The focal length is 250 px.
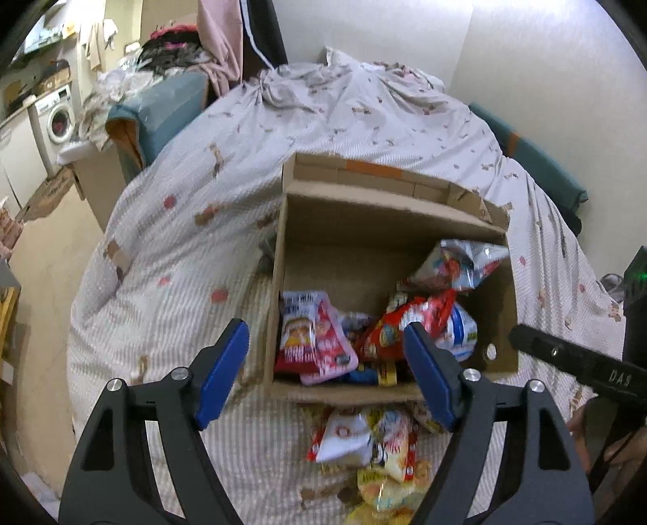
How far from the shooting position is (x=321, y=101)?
834mm

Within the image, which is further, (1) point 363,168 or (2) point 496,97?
(2) point 496,97

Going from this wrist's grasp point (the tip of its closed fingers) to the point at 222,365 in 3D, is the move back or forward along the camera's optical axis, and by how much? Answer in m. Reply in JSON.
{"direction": "back", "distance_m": 0.051}

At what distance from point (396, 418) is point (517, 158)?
1.36m

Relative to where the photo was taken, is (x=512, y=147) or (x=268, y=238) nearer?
(x=268, y=238)

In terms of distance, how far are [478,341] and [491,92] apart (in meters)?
1.60

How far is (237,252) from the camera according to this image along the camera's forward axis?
13.55 inches

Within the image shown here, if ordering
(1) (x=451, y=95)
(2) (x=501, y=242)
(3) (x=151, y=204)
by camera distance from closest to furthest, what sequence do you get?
(2) (x=501, y=242), (3) (x=151, y=204), (1) (x=451, y=95)

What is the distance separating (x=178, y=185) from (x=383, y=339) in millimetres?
377

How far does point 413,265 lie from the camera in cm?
33.9

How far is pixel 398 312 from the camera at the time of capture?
232mm

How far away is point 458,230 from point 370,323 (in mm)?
154

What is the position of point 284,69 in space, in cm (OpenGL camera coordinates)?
(-19.5, 91.7, -93.4)

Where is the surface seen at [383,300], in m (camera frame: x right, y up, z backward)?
(0.076, -0.053, -0.313)

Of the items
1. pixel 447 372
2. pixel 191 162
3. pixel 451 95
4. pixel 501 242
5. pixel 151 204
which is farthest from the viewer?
pixel 451 95

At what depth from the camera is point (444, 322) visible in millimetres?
228

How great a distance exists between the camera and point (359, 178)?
398 mm

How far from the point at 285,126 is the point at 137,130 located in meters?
0.48

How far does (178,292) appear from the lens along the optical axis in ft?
0.93

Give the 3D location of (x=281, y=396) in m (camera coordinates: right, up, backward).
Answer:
(-0.034, -0.108, -0.173)

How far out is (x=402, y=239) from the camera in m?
0.30

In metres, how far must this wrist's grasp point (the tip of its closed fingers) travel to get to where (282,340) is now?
0.13

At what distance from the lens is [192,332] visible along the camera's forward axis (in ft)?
0.84

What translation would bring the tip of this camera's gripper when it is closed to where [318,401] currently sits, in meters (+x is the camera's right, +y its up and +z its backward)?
(-0.005, -0.078, -0.045)

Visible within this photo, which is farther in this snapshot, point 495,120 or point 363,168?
point 495,120

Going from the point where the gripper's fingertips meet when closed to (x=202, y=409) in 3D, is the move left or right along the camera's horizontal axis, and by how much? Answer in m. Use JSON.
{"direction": "left", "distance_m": 0.037}

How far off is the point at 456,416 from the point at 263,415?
221mm
